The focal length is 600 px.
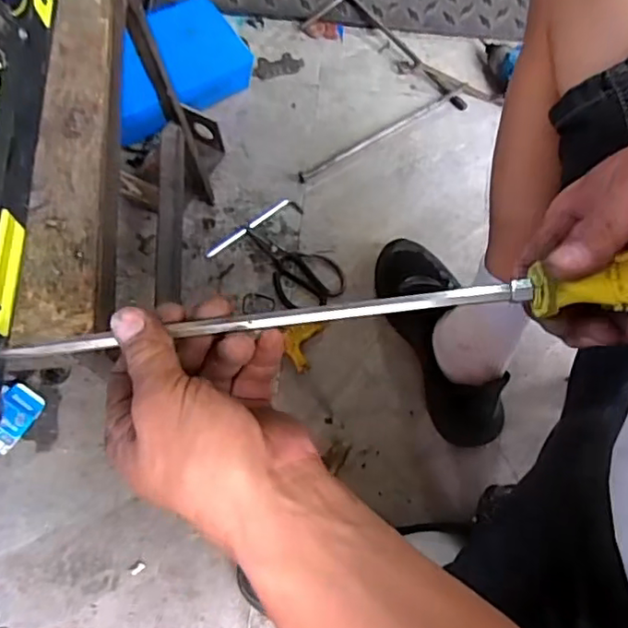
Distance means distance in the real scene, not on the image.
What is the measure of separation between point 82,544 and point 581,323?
62.3 cm

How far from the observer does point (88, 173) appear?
455 mm

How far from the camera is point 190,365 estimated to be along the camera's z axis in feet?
1.106

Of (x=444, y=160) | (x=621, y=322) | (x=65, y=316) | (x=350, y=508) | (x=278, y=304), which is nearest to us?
(x=350, y=508)

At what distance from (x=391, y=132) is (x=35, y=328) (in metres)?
0.656

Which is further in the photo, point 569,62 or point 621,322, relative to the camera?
point 569,62

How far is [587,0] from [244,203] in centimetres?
55.0

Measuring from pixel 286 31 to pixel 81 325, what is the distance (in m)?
0.762

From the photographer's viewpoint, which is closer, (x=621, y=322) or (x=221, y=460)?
(x=221, y=460)

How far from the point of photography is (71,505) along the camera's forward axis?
2.372ft

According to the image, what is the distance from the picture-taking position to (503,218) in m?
0.548

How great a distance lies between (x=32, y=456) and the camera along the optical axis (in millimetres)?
747

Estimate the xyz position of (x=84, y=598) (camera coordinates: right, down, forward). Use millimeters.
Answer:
(-258, 324, 684)

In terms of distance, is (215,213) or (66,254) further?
(215,213)

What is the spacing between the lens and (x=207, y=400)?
0.906 ft

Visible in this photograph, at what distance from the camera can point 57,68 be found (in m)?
0.491

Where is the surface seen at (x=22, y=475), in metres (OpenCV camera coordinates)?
(-0.347, 0.197, 0.741)

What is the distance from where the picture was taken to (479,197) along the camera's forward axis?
87.3cm

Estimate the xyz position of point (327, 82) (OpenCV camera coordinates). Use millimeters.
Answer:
(27, -361, 962)

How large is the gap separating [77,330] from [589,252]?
12.73 inches

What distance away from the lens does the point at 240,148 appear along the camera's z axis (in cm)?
91.8

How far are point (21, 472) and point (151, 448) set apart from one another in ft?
1.850

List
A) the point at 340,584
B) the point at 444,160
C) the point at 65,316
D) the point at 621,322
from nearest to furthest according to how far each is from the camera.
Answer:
1. the point at 340,584
2. the point at 621,322
3. the point at 65,316
4. the point at 444,160
